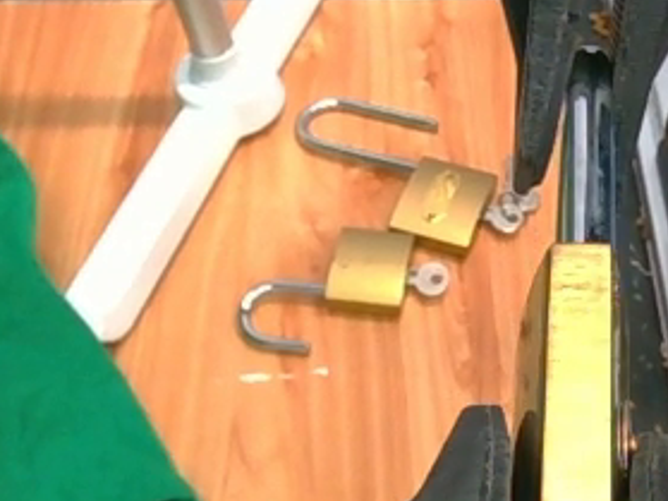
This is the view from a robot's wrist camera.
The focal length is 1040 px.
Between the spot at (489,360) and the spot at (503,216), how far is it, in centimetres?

9.1 cm

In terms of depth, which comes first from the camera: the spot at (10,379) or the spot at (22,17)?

The spot at (10,379)

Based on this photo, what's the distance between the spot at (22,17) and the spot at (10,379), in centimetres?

30.1 cm

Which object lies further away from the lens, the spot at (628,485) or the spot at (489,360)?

The spot at (489,360)

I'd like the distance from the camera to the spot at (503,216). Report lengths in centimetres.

57.5 cm

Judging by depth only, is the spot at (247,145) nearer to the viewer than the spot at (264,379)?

No

